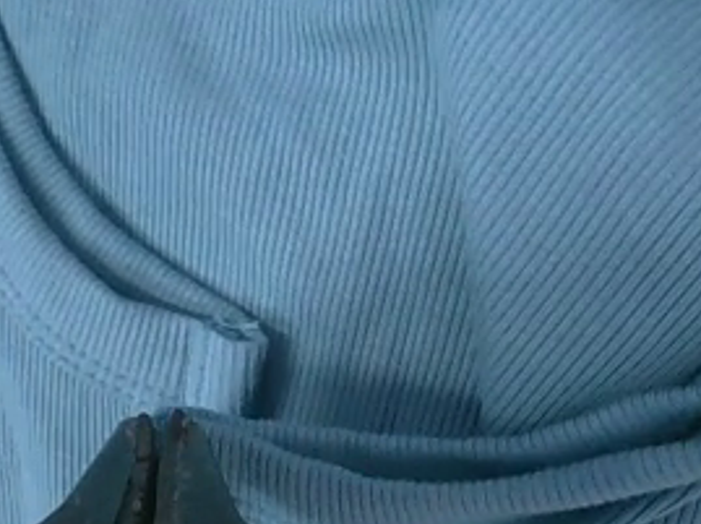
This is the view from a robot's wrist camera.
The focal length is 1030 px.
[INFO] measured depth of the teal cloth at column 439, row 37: 15 cm.
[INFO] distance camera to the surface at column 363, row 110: 16 cm.
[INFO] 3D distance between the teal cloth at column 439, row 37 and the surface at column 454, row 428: 6 cm.
